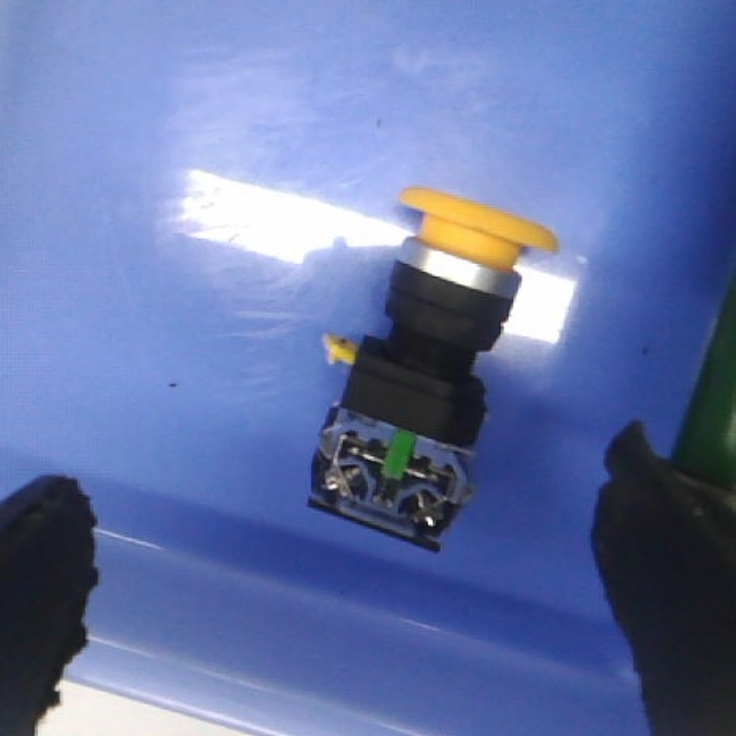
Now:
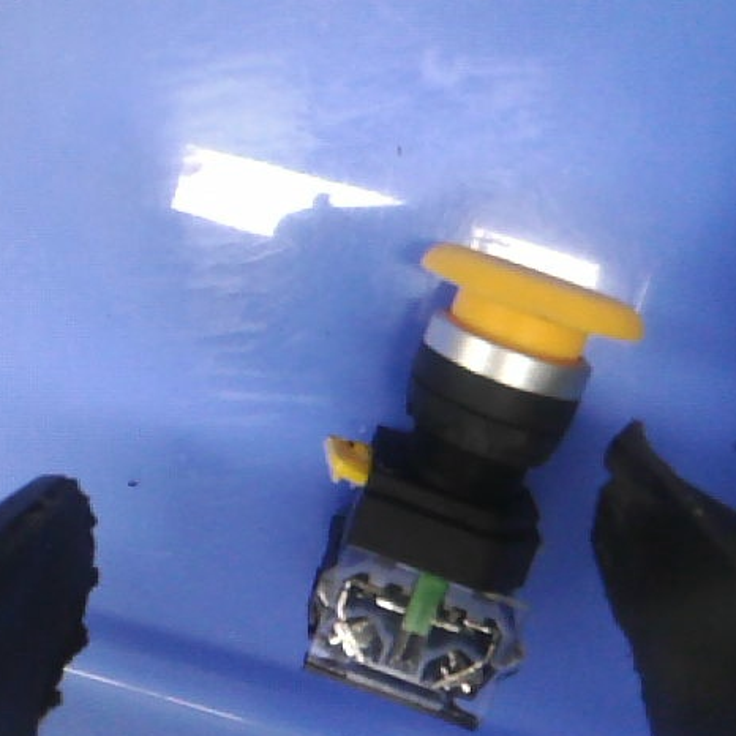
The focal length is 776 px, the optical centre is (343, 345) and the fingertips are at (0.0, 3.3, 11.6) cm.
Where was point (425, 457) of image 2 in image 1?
[400, 346]
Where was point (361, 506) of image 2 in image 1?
[351, 378]
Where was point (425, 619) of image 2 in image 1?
[400, 467]
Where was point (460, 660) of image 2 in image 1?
[426, 498]
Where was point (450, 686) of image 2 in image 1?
[419, 519]
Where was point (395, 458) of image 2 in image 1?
[376, 348]
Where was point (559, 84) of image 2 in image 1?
[502, 70]
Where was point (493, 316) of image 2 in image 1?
[449, 234]
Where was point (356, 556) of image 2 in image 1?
[347, 417]
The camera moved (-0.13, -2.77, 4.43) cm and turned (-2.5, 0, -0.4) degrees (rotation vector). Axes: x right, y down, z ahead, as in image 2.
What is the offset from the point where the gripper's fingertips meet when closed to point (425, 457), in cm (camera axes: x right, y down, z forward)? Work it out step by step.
Same point in image 1: (400, 346)
Lens distortion: small
With the camera's turn undone = (400, 346) rotated by (2.5, 0, 0.4) degrees = (400, 313)
Disparity in y = 313 - 457 = -144 px
Pixels from centre = 313 - 345 = -32 px
Depth = (focal length · move down - pixels from centre · move ahead) / disparity = (776 · (-2.77) - (-32) · 4.43) / (-144) = (-2149.52 - (-141.76)) / (-144) = -2007.76 / (-144) = 13.9 cm
Right of the camera = (x - centre x) · depth / focal length = (425 - 343) · 13.9 / 776 = 1.5 cm
Down from the camera = (y - centre y) · depth / focal length = (457 - 345) · 13.9 / 776 = 2.0 cm
From the fingertips = (right, down, depth) - fingertips = (1.5, 2.0, 13.9) - (0.0, 3.3, 11.6) = (1.5, -1.3, 2.3) cm
If I closed now, would that point be between the fingertips? no
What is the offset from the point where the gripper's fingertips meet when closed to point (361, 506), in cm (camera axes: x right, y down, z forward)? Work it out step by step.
Same point in image 1: (351, 378)
Lens distortion: small
With the camera's turn undone = (351, 378) rotated by (2.5, 0, 0.4) degrees = (351, 344)
Disparity in y = 344 - 506 = -162 px
Pixels from centre = 344 - 345 = -1 px
Depth = (focal length · move down - pixels from centre · move ahead) / disparity = (776 · (-2.77) - (-1) · 4.43) / (-162) = (-2149.52 - (-4.43)) / (-162) = -2145.09 / (-162) = 13.2 cm
Right of the camera = (x - centre x) · depth / focal length = (361 - 343) · 13.2 / 776 = 0.3 cm
Down from the camera = (y - centre y) · depth / focal length = (506 - 345) · 13.2 / 776 = 2.7 cm
From the fingertips = (right, down, depth) - fingertips = (0.3, 2.7, 13.2) - (0.0, 3.3, 11.6) = (0.3, -0.6, 1.6) cm
If I closed now, would that point be between the fingertips? no
